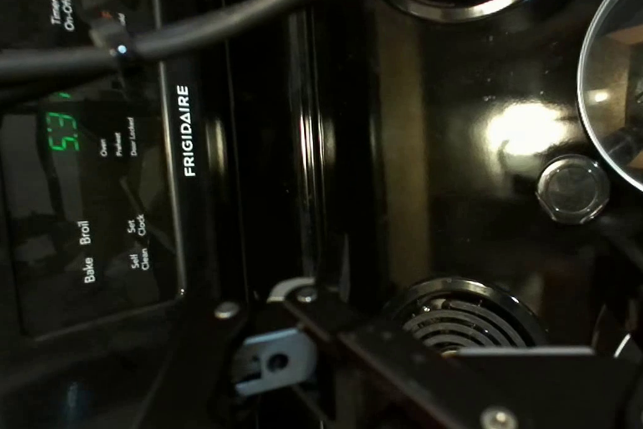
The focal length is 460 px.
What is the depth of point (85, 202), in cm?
28.1
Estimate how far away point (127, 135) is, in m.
0.297
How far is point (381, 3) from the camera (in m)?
0.438
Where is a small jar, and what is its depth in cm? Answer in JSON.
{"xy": [573, 190], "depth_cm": 28.7}
